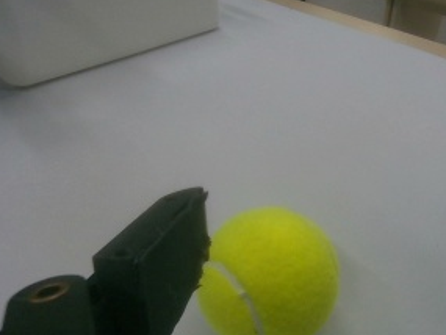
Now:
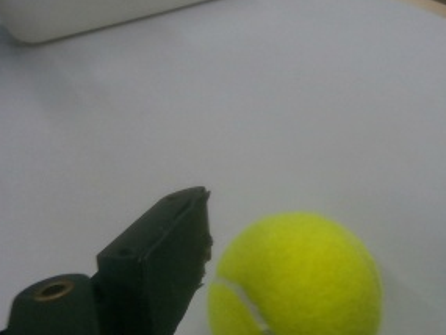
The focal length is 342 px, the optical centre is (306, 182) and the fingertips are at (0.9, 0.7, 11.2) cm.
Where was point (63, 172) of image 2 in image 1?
[54, 193]
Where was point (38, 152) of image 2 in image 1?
[31, 178]
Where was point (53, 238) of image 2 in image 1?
[48, 247]
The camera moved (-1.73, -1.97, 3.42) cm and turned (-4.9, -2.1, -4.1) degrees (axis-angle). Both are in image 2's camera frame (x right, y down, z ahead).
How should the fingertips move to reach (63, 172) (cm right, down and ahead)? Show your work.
Same point in image 1: (54, 193)
Lens distortion: small
Corrected for the turn = (54, 193) rotated by (4.9, 2.1, 4.1) degrees = (73, 147)
Shift in y = 147 - 172 = -25 px
Pixels from centre = 147 - 182 = -35 px
Depth = (focal length * move down - pixels from centre * move ahead) / shift = (342 * (-1.97) - (-35) * 3.42) / (-25) = (-673.74 - (-119.7)) / (-25) = -554.04 / (-25) = 22.2 cm
Right of the camera: about -16.0 cm
Down from the camera: about -0.6 cm
Offset = (right, down, depth) - fingertips = (-16.0, -0.6, 22.2) - (0.9, 0.7, 11.2) = (-16.9, -1.3, 11.0) cm
Would closing now pinch that exact spot? no
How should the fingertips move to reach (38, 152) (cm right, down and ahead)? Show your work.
Same point in image 1: (31, 178)
Lens distortion: small
Corrected for the turn = (31, 178) rotated by (4.9, 2.1, 4.1) degrees = (51, 130)
Shift in y = 130 - 152 = -22 px
Pixels from centre = 130 - 182 = -52 px
Depth = (focal length * move down - pixels from centre * move ahead) / shift = (342 * (-1.97) - (-52) * 3.42) / (-22) = (-673.74 - (-177.84)) / (-22) = -495.9 / (-22) = 22.5 cm
Right of the camera: about -17.9 cm
Down from the camera: about -2.0 cm
Offset = (right, down, depth) - fingertips = (-17.9, -2.0, 22.5) - (0.9, 0.7, 11.2) = (-18.8, -2.7, 11.3) cm
Would closing now pinch that exact spot? no
